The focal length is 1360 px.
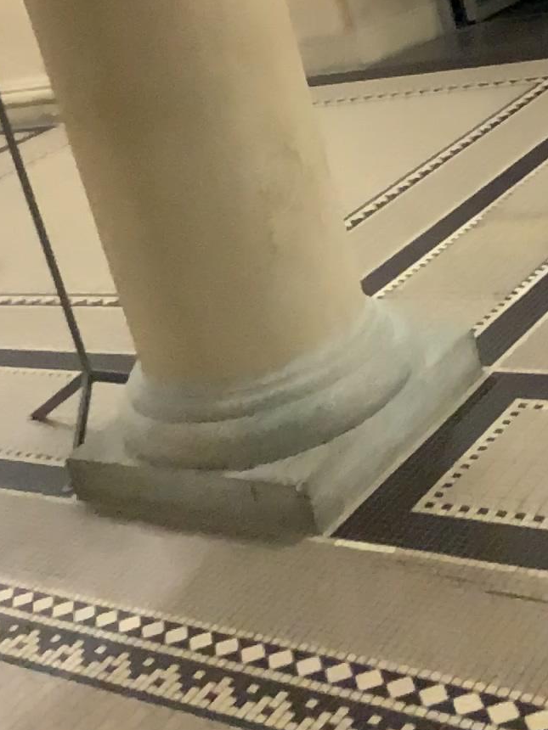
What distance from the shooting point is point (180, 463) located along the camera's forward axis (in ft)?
9.75

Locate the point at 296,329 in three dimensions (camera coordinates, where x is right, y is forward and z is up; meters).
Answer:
(0.05, 2.90, 0.08)

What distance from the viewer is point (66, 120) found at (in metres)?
2.78

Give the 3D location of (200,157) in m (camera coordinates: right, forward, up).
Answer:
(-0.15, 2.73, 0.42)

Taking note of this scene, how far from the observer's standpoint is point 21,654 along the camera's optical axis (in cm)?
267

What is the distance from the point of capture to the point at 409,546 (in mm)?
2666

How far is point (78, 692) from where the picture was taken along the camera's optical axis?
251cm

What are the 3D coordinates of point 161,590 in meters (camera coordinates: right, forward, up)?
(-0.22, 2.74, -0.44)

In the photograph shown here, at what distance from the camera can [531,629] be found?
7.61 ft

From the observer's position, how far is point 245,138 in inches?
108

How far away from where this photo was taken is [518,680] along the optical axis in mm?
2210

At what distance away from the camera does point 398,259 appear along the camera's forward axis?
4.13m
